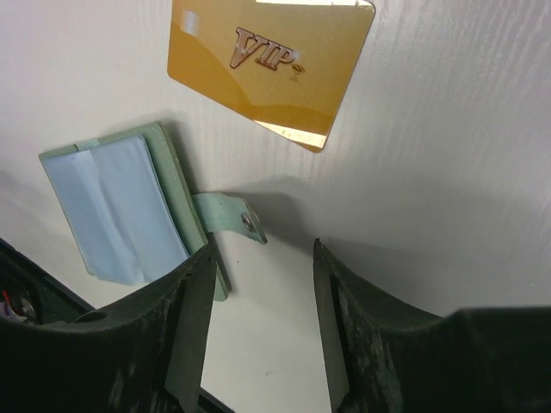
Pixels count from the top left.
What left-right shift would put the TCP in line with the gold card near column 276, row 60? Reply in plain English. Seen from the wrist camera, the gold card near column 276, row 60 is offset from the fingertips by 0.6 cm right.
